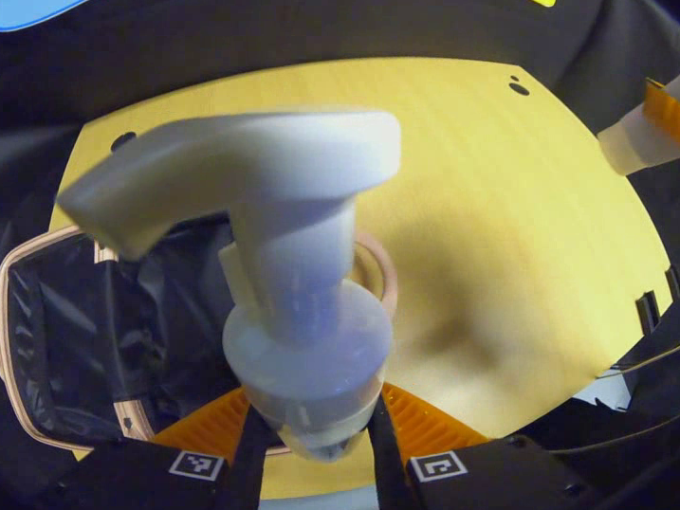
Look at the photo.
1. Which is nearer to the camera, would you say: the pump bottle near 293,279 or the tabletop near 530,279?
The pump bottle.
2. Camera distance of the open suitcase near 94,345 in mm?
251 millimeters.
3. How far are the tabletop near 530,279 and the open suitcase near 94,345 from each other in mm?
527 millimeters.
4. Say the depth of pixel 169,317. In mm, please.
292 millimeters.
5. Camera distance of pixel 462,433 in mm?
87 millimeters.
6. Could you figure out which of pixel 498,416 and pixel 329,336 is farther away?
Pixel 498,416.
7. Tell me how far it is between pixel 498,416 and the pump bottle near 293,279. In mm, please.
331 millimeters.
8. checking depth order, pixel 228,299 or pixel 444,36 nearer the camera?
Pixel 228,299.
